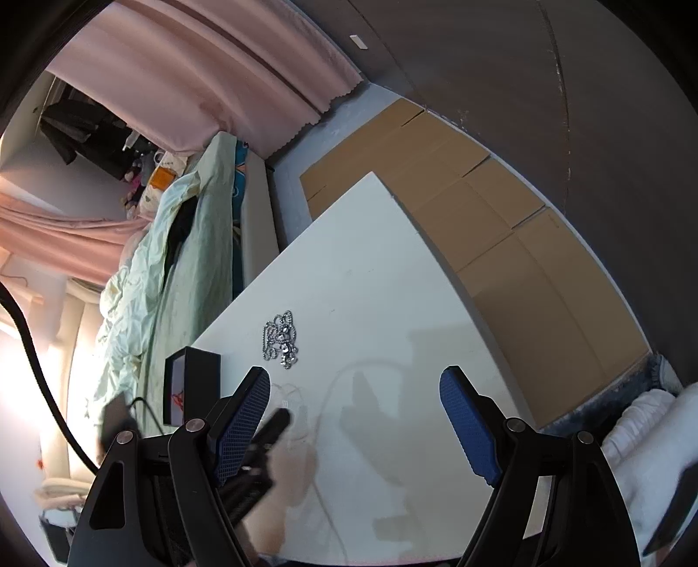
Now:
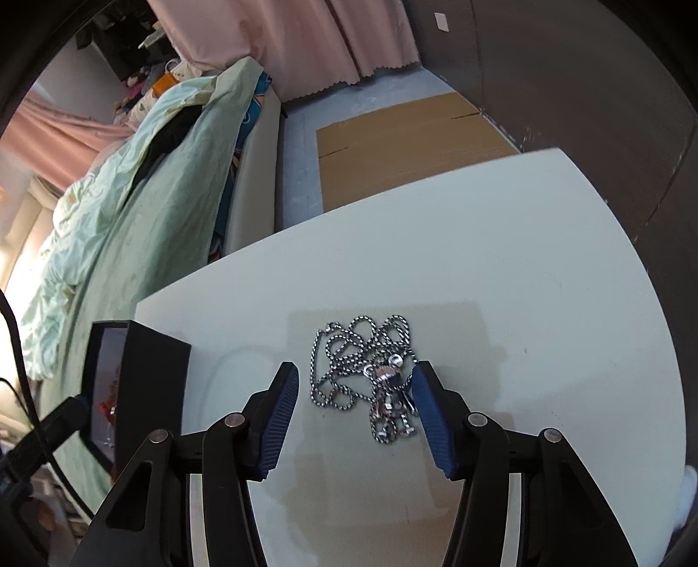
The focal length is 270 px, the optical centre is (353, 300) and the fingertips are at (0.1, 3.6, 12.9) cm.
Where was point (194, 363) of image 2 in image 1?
[225, 366]
